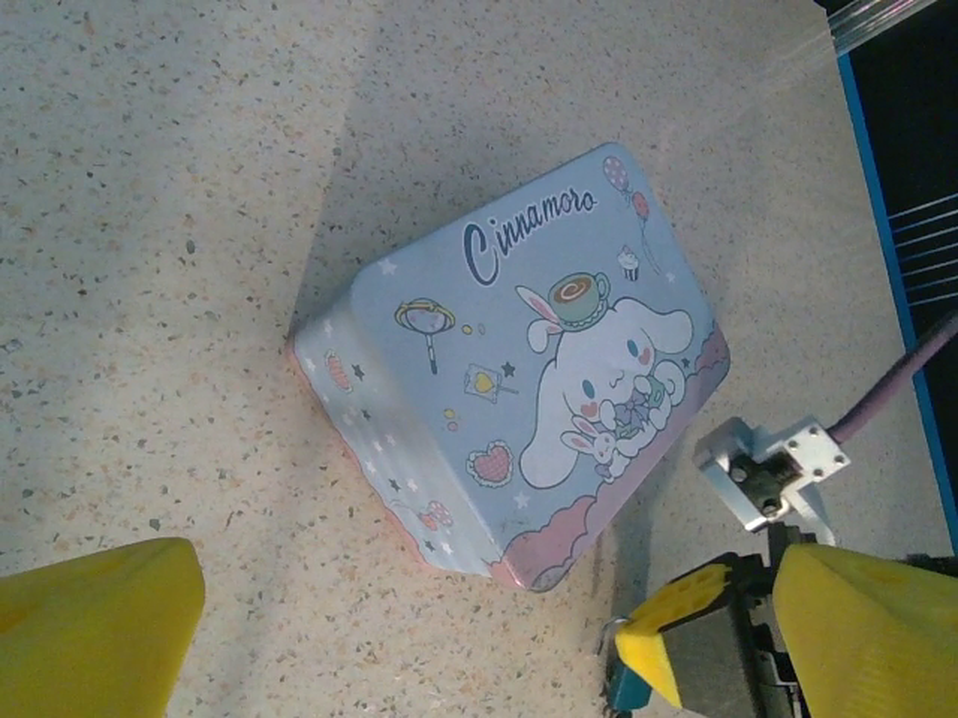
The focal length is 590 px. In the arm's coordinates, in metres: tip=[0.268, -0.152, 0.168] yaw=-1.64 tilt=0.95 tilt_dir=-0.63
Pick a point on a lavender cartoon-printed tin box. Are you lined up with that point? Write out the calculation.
Lavender cartoon-printed tin box: at (506, 370)
Where the gripper would land if lowered vertically: (237, 545)
Gap right in the picture ~ 0.067 m
Gap up in the picture ~ 0.063 m
Picture right, in the arm's axes = (cos(yaw), sin(yaw)) = (cos(-1.64), sin(-1.64)) = (-0.069, -0.998)
Picture up, in the arm's axes = (-sin(yaw), cos(yaw)) = (0.998, -0.069)
Move = gap right * picture right + gap up * picture up = 0.067 * (-0.069, -0.998) + 0.063 * (0.998, -0.069) = (0.058, -0.071) m
Goal = tip + move = (0.268, -0.152) + (0.058, -0.071) = (0.326, -0.223) m
Distance to move = sqrt(0.058**2 + (-0.071)**2) = 0.092 m
Lined up (within 0.02 m)? 0.092 >= 0.02, so no
